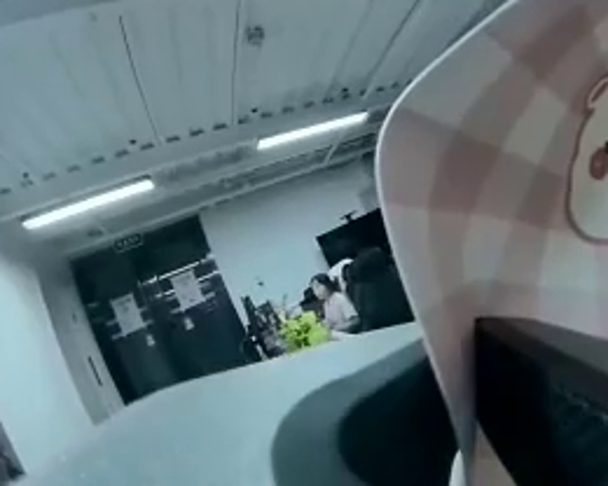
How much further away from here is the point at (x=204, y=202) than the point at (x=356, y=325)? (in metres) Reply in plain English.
Close to 1.50 metres.
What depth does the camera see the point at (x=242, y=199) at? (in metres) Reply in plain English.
That's 4.85 metres.
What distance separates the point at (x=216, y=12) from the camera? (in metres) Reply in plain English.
2.09 metres, roughly.
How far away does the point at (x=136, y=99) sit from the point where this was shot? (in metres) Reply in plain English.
The camera is 2.73 metres from the point at (x=136, y=99).
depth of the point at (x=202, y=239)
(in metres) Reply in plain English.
Somewhere near 4.85 metres.
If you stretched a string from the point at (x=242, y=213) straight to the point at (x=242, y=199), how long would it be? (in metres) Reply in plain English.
It's about 0.19 metres.
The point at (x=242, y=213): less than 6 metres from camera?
yes
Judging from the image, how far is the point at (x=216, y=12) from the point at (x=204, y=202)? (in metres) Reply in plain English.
Roughly 2.80 metres in a straight line.
